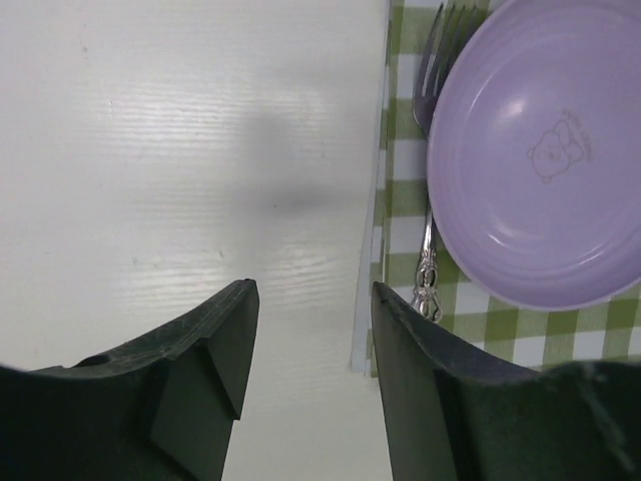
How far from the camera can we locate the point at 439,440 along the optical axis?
0.062m

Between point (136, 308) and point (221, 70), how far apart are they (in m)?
0.151

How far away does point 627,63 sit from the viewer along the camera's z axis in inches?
9.30

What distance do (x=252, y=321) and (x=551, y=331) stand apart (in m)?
0.251

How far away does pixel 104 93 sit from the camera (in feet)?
0.683

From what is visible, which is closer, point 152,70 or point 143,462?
point 143,462

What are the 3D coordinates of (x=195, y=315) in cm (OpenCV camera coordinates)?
(-3.4, 1.9, 10.4)

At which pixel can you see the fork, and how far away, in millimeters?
(430, 241), 257 millimeters

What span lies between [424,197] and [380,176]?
0.106 feet

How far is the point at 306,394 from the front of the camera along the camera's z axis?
277 mm

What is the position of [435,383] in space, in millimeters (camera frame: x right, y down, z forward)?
(17, 22, 61)

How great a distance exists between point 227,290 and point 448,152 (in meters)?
0.170

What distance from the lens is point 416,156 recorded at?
0.242 m

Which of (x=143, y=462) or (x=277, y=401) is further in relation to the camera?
(x=277, y=401)

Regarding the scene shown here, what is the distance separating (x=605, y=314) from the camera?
11.61 inches

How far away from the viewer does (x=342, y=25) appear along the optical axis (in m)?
0.217

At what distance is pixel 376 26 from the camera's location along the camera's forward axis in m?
0.220

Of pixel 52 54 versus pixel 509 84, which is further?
pixel 509 84
